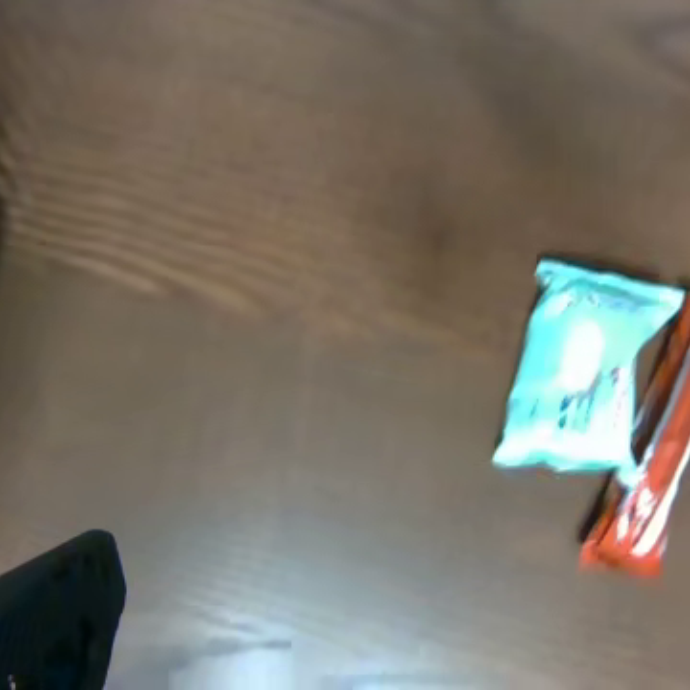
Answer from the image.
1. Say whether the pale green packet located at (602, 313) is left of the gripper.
No
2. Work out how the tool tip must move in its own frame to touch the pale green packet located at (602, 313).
10.6 cm right, 6.9 cm down, 26.2 cm forward
